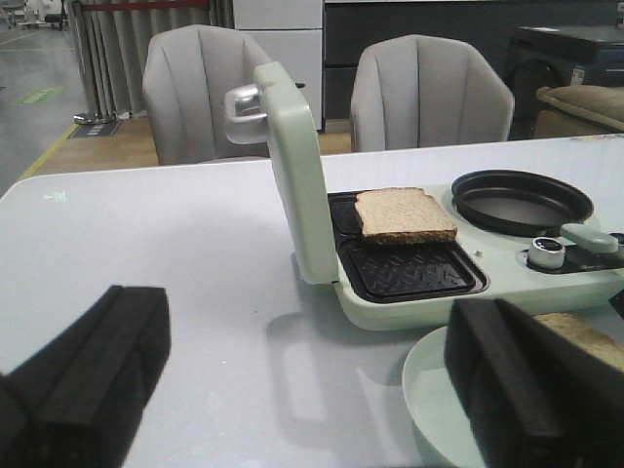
Q1. What's the camera's distance to point (325, 280)?
a: 41.8 centimetres
b: 21.1 centimetres
A1. a

Q2. please estimate depth for point (178, 63)
a: 352.6 centimetres
b: 35.8 centimetres
c: 76.7 centimetres
d: 164.5 centimetres
A2. d

Q3. 73 centimetres: is point (468, 82) farther than that from the camera?
a: Yes
b: No
A3. a

